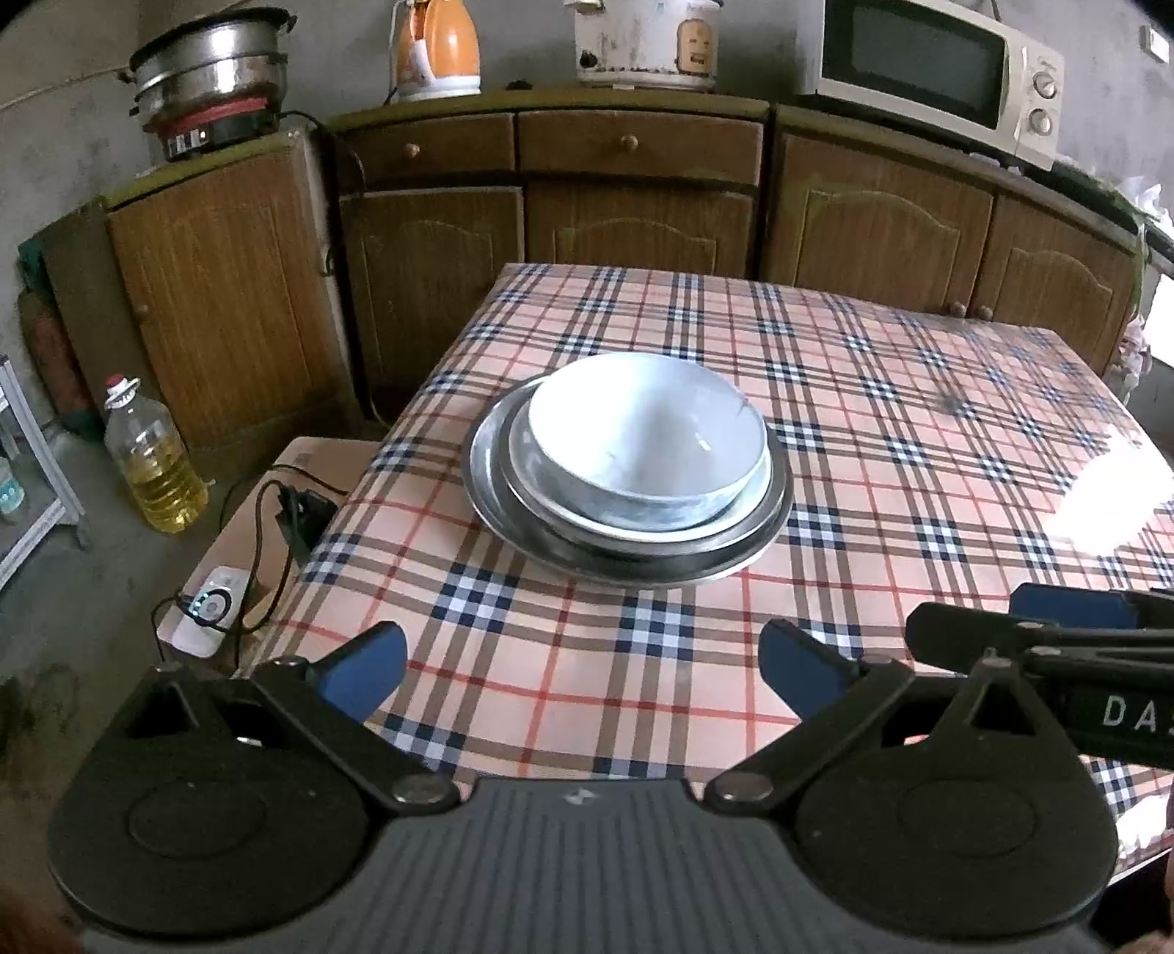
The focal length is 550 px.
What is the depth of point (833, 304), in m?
0.621
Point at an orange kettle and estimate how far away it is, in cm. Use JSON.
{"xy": [438, 54], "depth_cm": 70.4}
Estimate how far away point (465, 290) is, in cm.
91.5
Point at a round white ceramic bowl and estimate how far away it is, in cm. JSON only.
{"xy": [646, 442], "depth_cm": 34.3}
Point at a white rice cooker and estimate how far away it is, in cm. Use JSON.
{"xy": [662, 44], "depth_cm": 67.6}
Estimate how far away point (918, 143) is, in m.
0.574
